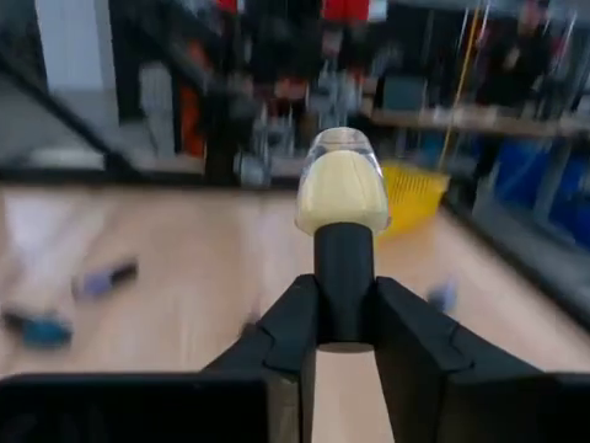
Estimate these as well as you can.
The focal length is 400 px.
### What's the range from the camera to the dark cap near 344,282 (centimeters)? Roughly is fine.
10cm.

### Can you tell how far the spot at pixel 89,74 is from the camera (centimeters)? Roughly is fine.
398cm.

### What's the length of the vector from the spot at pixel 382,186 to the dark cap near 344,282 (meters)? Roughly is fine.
0.04m.

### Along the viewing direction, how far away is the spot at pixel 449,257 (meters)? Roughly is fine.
0.52m.

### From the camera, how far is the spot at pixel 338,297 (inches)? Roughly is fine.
4in.

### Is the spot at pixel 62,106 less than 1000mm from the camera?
Yes.

